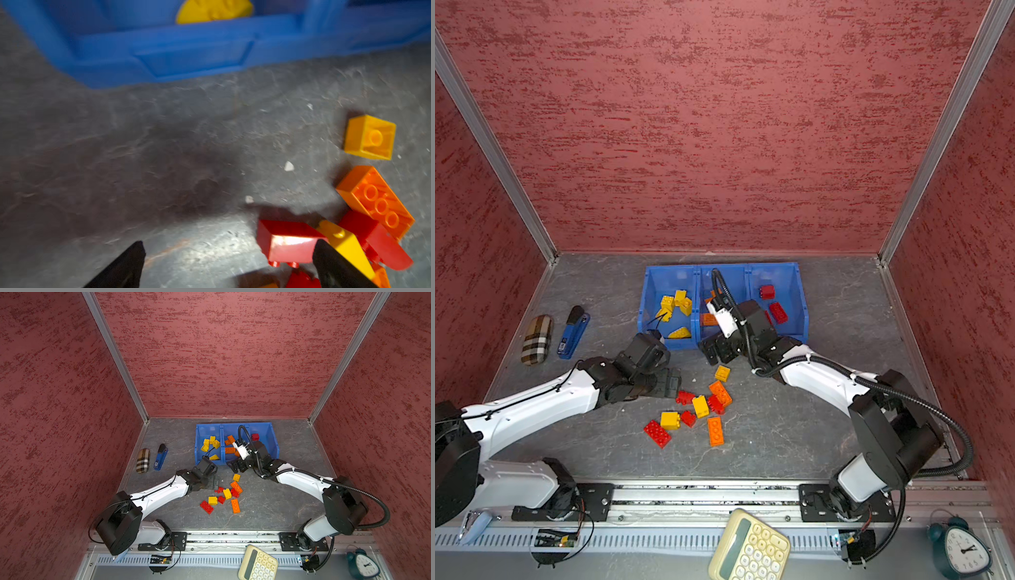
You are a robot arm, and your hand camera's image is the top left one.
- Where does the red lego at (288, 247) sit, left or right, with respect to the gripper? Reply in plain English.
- In this image, the red lego at (288, 247) sits on the gripper's right.
